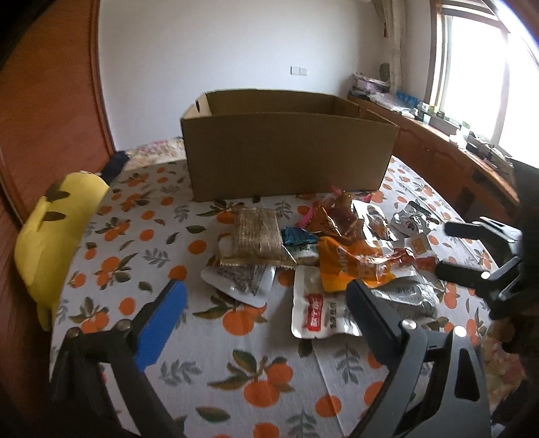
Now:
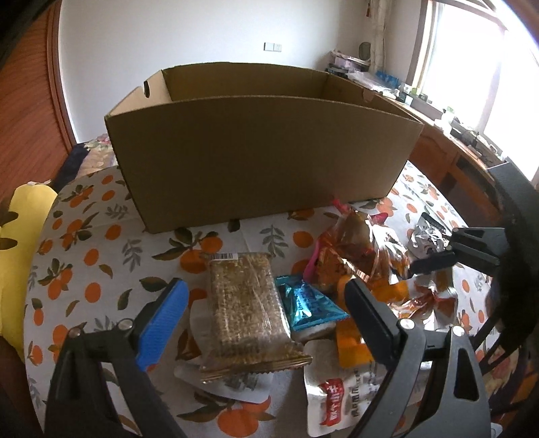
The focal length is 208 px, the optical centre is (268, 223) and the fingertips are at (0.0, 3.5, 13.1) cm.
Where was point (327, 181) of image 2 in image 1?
[327, 173]
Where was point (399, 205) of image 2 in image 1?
[390, 196]
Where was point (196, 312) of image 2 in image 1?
[222, 243]
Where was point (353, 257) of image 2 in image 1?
[338, 218]
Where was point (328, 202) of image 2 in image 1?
[328, 190]
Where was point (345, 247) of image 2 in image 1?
[332, 210]
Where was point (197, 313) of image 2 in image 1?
[223, 243]
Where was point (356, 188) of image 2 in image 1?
[351, 180]
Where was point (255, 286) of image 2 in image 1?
[264, 221]
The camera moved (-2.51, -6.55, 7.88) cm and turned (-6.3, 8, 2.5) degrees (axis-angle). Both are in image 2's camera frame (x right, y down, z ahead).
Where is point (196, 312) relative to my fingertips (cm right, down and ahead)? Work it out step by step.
Same point in image 1: (222, 243)
Lens distortion: too large to triangulate
Estimated depth ≈ 13.5 cm
Right of the camera ≈ -5.3 cm
Down from the camera ≈ 6.5 cm
From the fingertips = (right, down, depth) - fingertips = (-5.3, 6.5, 13.5) - (0.0, 3.5, 13.1) = (-5.3, 3.0, 0.4) cm
Would closing now pinch that exact spot? no
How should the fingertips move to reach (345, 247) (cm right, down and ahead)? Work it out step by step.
Same point in image 1: (332, 210)
Lens distortion: small
Corrected for the turn = (332, 210) rotated by (6.3, -8, -2.5) degrees = (301, 185)
Parallax in y = 185 - 247 = -62 px
Pixels from centre = 185 - 223 = -38 px
Depth = (focal length × move down - pixels from centre × move ahead) / parallax = (208 × (-6.55) - (-38) × 7.88) / (-62) = (-1362.4 - (-299.44)) / (-62) = -1062.96 / (-62) = 17.1 cm
Right of the camera ≈ 6.8 cm
Down from the camera ≈ 2.1 cm
From the fingertips = (right, down, depth) - fingertips = (6.8, 2.1, 17.1) - (0.0, 3.5, 13.1) = (6.8, -1.4, 4.0) cm
Would closing now pinch that exact spot? no
